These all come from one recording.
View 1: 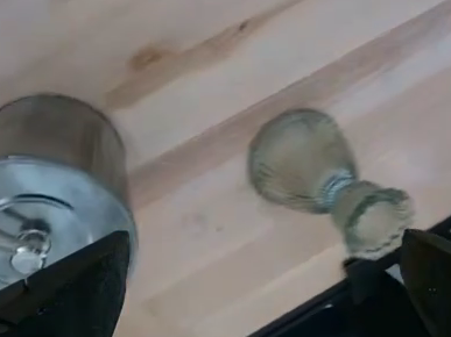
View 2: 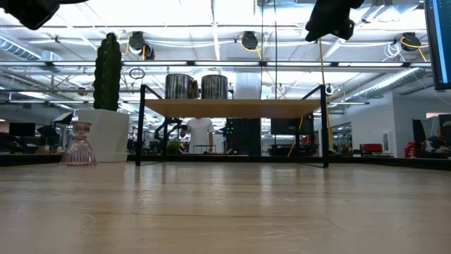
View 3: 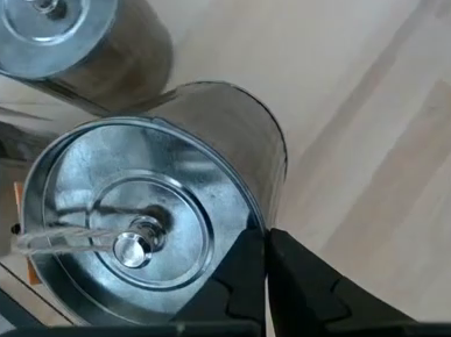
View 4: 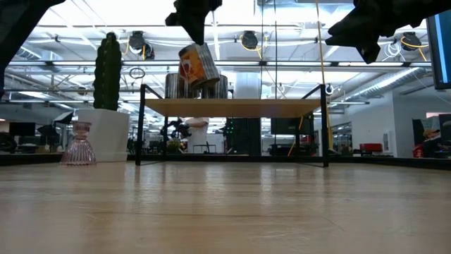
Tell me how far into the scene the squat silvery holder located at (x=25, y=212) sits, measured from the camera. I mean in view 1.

It's about 0.124 m away.

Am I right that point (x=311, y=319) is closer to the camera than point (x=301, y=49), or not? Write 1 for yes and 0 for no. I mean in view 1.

0

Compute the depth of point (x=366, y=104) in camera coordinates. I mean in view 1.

Roughly 0.257 m.

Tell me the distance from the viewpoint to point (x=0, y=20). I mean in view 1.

It's about 0.177 m away.

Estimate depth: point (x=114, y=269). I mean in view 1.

About 0.095 m from the camera.

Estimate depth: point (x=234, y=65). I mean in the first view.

Looks like 0.219 m.

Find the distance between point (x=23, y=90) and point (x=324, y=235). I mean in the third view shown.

About 0.286 m apart.

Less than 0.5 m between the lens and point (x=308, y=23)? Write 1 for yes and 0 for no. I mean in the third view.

1

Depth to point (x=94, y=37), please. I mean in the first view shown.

I'd estimate 0.192 m.

